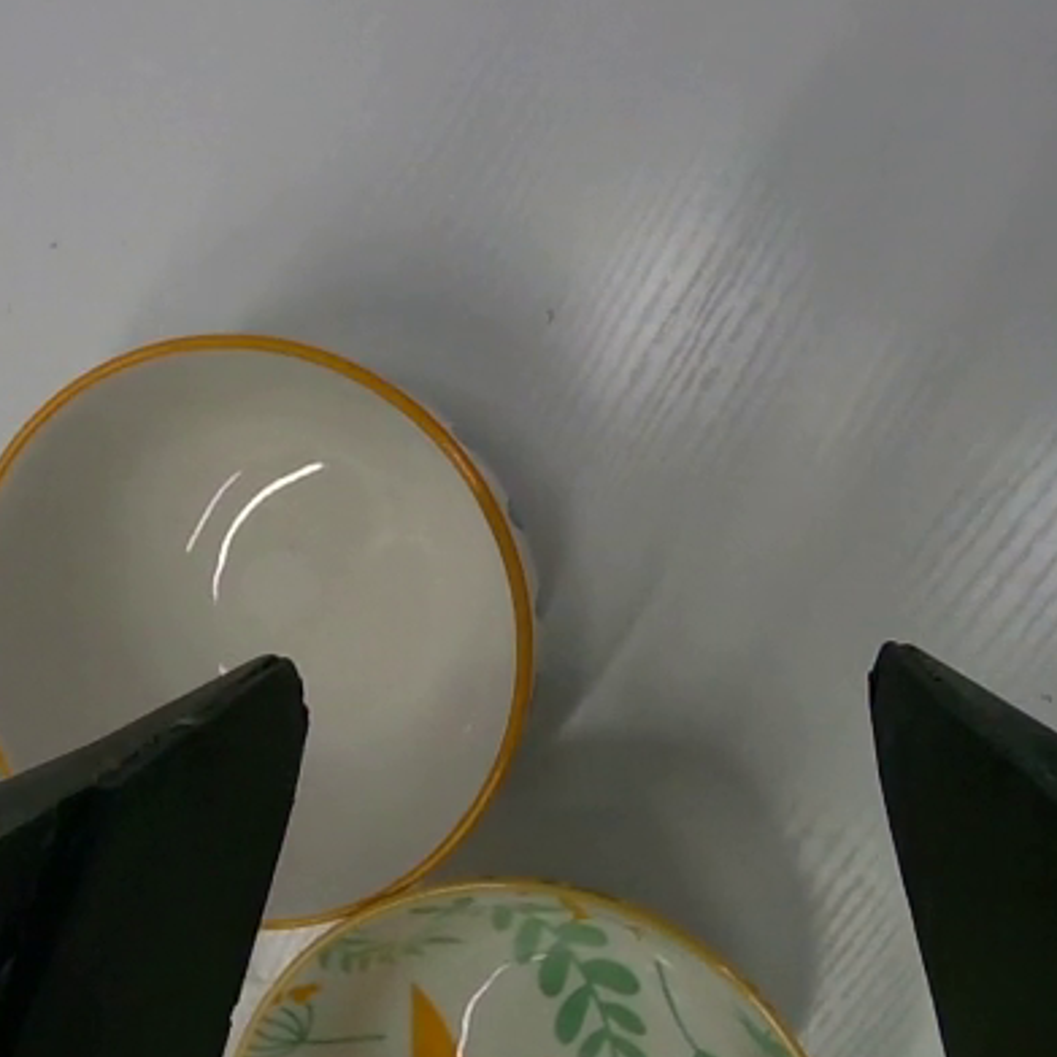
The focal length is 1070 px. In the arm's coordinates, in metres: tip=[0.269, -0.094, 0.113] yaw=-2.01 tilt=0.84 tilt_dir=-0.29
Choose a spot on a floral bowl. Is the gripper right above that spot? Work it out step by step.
Floral bowl: pixel (485, 1028)
Spot straight below the gripper: (666, 607)
Error right in the image ≈ -0.042 m
Error up in the image ≈ -0.095 m
Image right, in the arm's axes = (cos(yaw), sin(yaw)) = (cos(-2.01), sin(-2.01)) = (-0.425, -0.905)
Image up, in the arm's axes = (-sin(yaw), cos(yaw)) = (0.905, -0.425)
Move = error right × image right + error up × image up = -0.042 × (-0.425, -0.905) + (-0.095) × (0.905, -0.425) = (-0.068, 0.078) m
Target = tip + move = (0.269, -0.094) + (-0.068, 0.078) = (0.201, -0.016) m
Distance to move = √((-0.068)² + 0.078²) = 0.103 m
Lined up (within 0.02 m)? 0.103 ≥ 0.02, so no
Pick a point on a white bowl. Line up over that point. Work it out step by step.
White bowl: pixel (220, 501)
Spot straight below the gripper: (666, 607)
Error right in the image ≈ -0.103 m
Error up in the image ≈ 0.024 m
Image right, in the arm's axes = (cos(yaw), sin(yaw)) = (cos(-2.01), sin(-2.01)) = (-0.425, -0.905)
Image up, in the arm's axes = (-sin(yaw), cos(yaw)) = (0.905, -0.425)
Move = error right × image right + error up × image up = -0.103 × (-0.425, -0.905) + 0.024 × (0.905, -0.425) = (0.065, 0.083) m
Target = tip + move = (0.269, -0.094) + (0.065, 0.083) = (0.334, -0.011) m
Distance to move = √(0.065² + 0.083²) = 0.105 m
Already lined up (within 0.02 m)? 0.105 ≥ 0.02, so no
